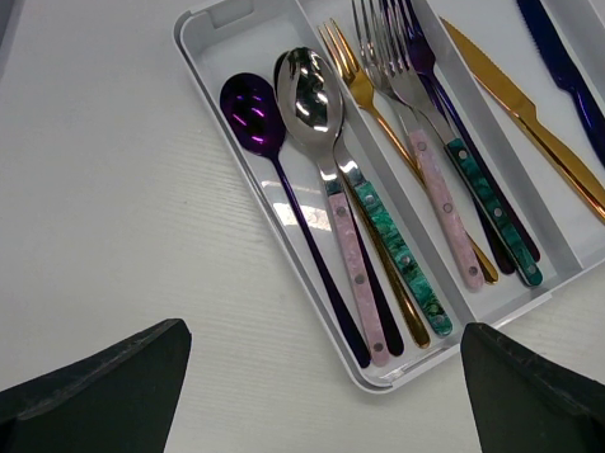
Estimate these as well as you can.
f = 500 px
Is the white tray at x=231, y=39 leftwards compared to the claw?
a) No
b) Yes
b
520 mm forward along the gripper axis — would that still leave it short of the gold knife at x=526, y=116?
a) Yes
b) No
b
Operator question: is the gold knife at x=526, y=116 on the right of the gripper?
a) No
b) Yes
b
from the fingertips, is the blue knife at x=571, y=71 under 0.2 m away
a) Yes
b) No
b
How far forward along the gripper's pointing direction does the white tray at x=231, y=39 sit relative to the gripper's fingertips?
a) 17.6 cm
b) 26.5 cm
b
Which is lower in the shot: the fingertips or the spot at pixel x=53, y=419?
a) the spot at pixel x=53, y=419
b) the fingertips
a
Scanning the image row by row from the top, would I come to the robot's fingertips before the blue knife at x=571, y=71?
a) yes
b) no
b
